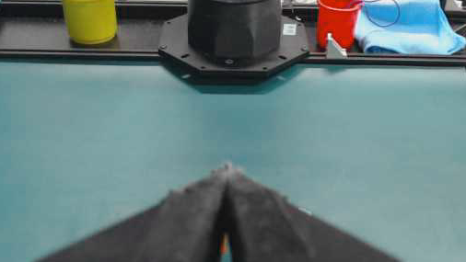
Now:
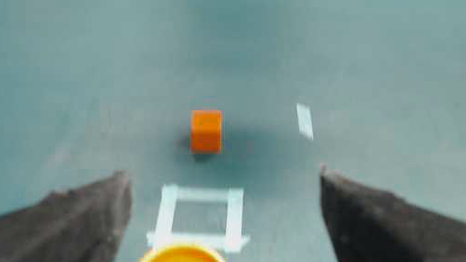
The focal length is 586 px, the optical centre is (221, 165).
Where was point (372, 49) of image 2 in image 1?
[369, 153]
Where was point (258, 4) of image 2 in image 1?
[259, 111]
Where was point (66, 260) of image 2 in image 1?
on the gripper
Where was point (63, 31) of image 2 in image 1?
[74, 137]
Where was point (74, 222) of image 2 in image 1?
on the gripper
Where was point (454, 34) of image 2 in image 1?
[447, 138]
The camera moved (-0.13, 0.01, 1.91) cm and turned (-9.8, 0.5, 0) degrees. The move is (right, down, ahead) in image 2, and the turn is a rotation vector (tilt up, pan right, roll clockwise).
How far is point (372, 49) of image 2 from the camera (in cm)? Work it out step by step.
Same point in image 1: (369, 153)
Lens distortion: small
With the camera's turn undone = (369, 153) rotated by (9.8, -0.5, 0) degrees = (366, 52)
Disparity in x = 366 − 372 = -6 px, too small to triangulate
Estimated depth ≈ 66.2 cm
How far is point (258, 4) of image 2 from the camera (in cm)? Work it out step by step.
Same point in image 1: (259, 111)
Lens distortion: small
With the camera's turn undone = (259, 111) rotated by (9.8, -0.5, 0) degrees = (255, 7)
Disparity in x = 255 − 258 = -3 px, too small to triangulate
Estimated depth ≈ 73.4 cm
